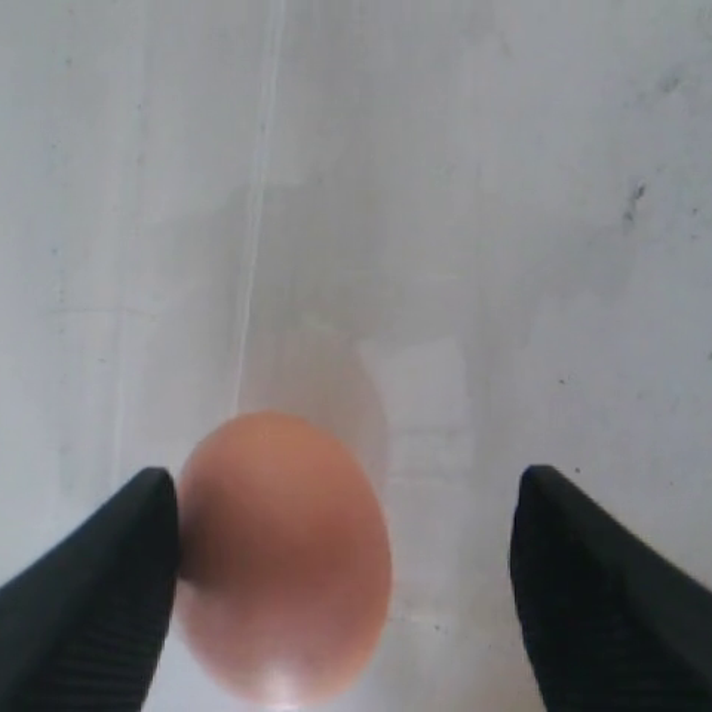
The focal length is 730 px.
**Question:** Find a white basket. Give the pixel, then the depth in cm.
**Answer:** white basket not found

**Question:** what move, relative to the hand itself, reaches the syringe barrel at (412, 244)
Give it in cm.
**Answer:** not found

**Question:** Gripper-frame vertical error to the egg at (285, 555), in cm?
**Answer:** 0.6 centimeters down

